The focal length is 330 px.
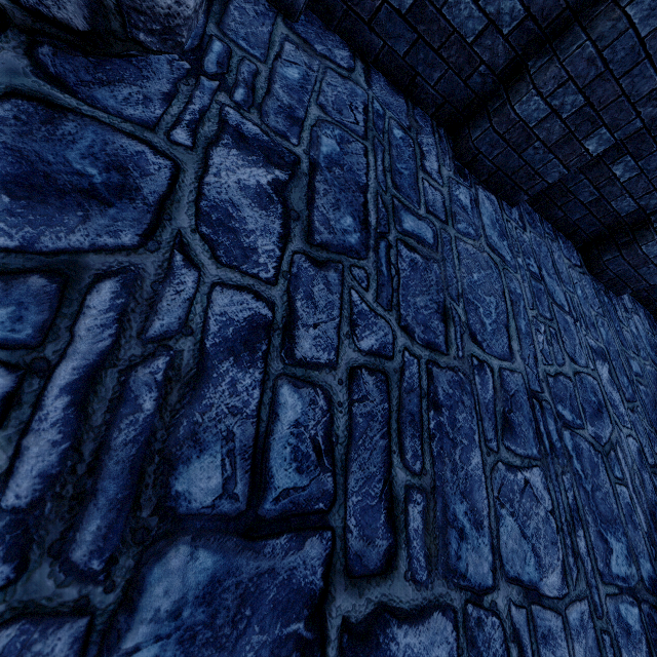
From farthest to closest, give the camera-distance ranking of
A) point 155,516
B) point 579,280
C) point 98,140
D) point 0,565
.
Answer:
point 579,280 > point 98,140 > point 155,516 > point 0,565

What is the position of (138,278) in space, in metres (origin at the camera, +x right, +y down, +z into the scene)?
(-0.63, -0.16, 1.09)

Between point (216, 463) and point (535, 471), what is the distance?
193cm

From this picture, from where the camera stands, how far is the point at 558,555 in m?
1.83

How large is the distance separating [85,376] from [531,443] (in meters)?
2.36

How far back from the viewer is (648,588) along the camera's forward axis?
7.39ft

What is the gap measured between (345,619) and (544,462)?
1.67m

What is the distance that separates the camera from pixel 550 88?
2566mm

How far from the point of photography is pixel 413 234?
7.19ft

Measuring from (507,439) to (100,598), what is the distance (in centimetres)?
199

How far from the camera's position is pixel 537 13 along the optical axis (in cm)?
247

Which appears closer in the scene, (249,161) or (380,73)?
(249,161)

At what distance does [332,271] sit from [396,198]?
975 mm

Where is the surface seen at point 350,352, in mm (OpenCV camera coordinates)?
(101, 110, 1498)

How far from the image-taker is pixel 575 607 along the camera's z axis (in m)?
1.75

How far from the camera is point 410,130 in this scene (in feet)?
9.13

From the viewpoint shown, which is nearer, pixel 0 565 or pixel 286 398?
pixel 0 565

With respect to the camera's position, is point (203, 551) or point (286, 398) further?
point (286, 398)

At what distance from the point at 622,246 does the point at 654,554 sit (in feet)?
11.4

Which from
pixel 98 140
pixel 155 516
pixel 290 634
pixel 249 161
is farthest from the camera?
pixel 249 161

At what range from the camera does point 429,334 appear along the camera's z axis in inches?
74.5

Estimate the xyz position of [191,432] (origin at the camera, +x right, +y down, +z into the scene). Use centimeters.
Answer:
(-42, 32, 101)

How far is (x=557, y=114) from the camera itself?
8.95ft
